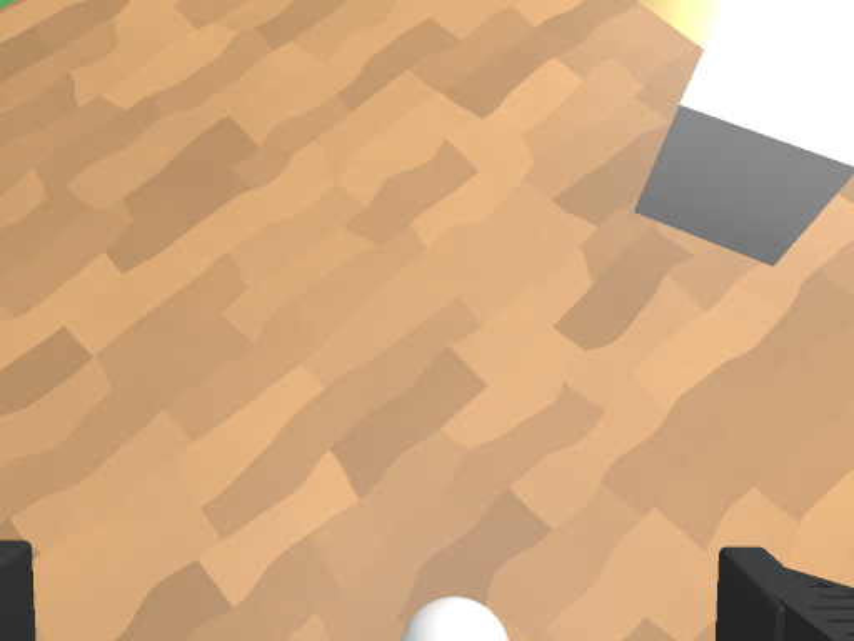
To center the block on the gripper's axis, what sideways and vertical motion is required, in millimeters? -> 74 millimeters to the right, 76 millimeters up
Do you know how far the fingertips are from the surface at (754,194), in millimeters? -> 119 millimeters
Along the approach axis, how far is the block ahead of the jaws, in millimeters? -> 48 millimeters
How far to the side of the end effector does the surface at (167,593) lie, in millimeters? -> 47 millimeters to the left
